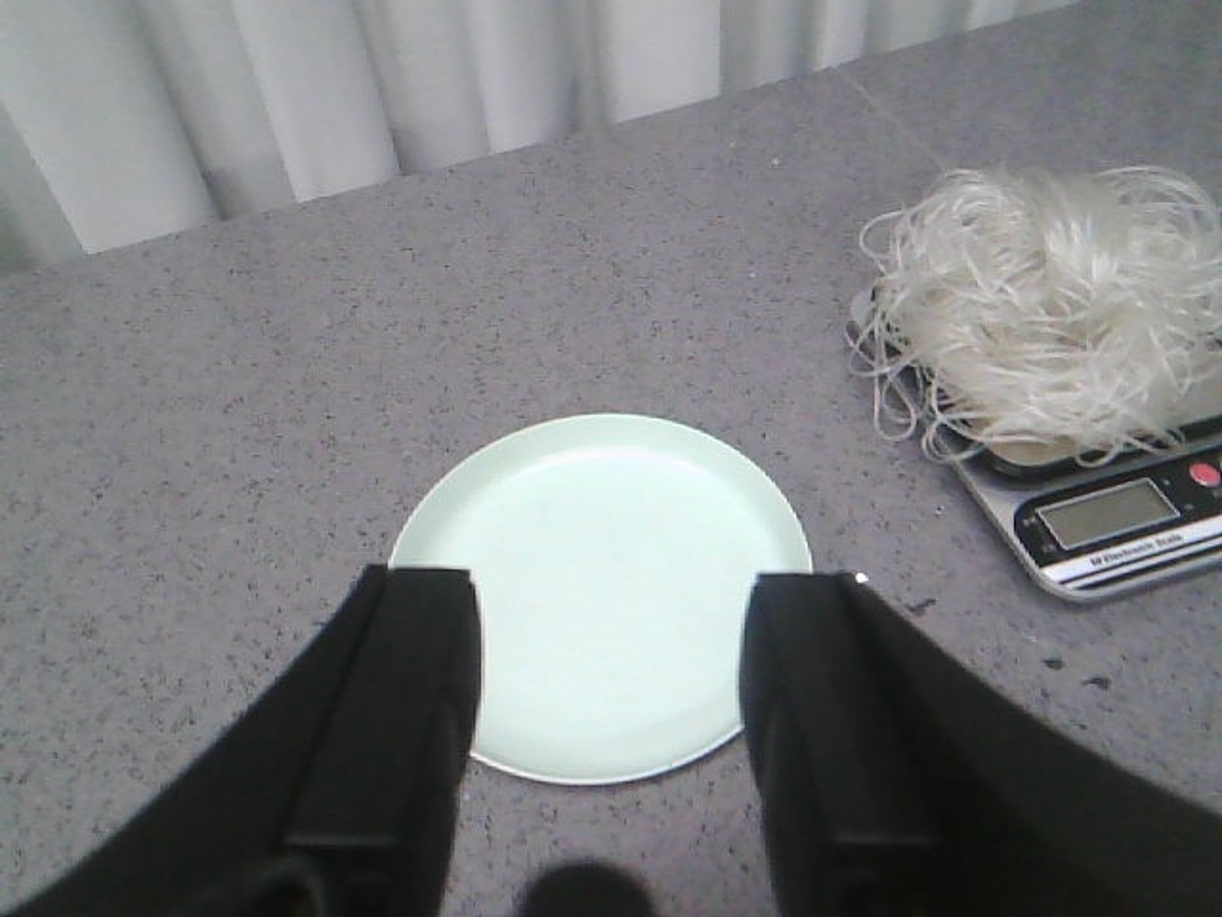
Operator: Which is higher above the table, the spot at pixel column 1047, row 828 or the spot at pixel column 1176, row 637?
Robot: It's the spot at pixel column 1047, row 828.
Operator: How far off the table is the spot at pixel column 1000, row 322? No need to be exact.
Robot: It's 8 cm up.
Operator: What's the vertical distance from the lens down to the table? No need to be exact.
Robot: It's 36 cm up.
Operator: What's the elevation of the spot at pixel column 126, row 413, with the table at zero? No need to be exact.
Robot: It's 0 cm up.
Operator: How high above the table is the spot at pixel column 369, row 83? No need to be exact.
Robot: It's 6 cm up.
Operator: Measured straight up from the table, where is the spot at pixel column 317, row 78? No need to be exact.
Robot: It's 8 cm up.
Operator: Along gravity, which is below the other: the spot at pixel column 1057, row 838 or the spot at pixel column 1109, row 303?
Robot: It's the spot at pixel column 1109, row 303.
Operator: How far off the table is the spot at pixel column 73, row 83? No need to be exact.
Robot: It's 11 cm up.
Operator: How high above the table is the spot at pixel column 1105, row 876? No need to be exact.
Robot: It's 29 cm up.
